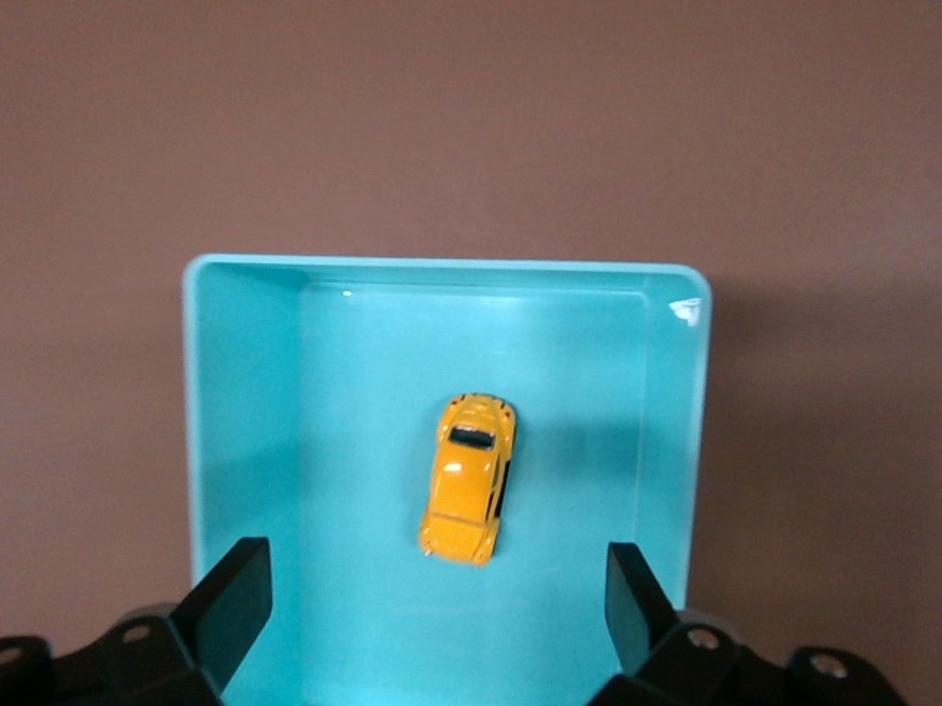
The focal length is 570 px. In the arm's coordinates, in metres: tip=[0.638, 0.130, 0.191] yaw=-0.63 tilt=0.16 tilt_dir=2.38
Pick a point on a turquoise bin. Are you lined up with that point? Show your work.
Turquoise bin: at (328, 361)
Spot straight below the gripper: (505, 447)
Gap right in the picture ≈ -0.117 m
Gap up in the picture ≈ 0.048 m
Picture right, in the arm's axes = (cos(yaw), sin(yaw)) = (cos(-0.63), sin(-0.63)) = (0.808, -0.589)
Picture up, in the arm's axes = (-sin(yaw), cos(yaw)) = (0.589, 0.808)
Move = gap right × picture right + gap up × picture up = -0.117 × (0.808, -0.589) + 0.048 × (0.589, 0.808) = (-0.066, 0.108) m
New position = tip + move = (0.638, 0.130) + (-0.066, 0.108) = (0.572, 0.238) m
Distance to move = √((-0.066)² + 0.108²) = 0.127 m
Lined up (within 0.02 m)? 0.127 ≥ 0.02, so no
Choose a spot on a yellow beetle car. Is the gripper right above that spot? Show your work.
Yellow beetle car: at (459, 528)
Spot straight below the gripper: (505, 447)
Gap right in the picture ≈ -0.028 m
Gap up in the picture ≈ -0.050 m
Picture right, in the arm's axes = (cos(yaw), sin(yaw)) = (cos(-0.63), sin(-0.63)) = (0.808, -0.589)
Picture up, in the arm's axes = (-sin(yaw), cos(yaw)) = (0.589, 0.808)
Move = gap right × picture right + gap up × picture up = -0.028 × (0.808, -0.589) + (-0.050) × (0.589, 0.808) = (-0.052, -0.024) m
New position = tip + move = (0.638, 0.130) + (-0.052, -0.024) = (0.586, 0.106) m
Distance to move = √((-0.052)² + (-0.024)²) = 0.057 m
Lined up (within 0.02 m)? 0.057 ≥ 0.02, so no
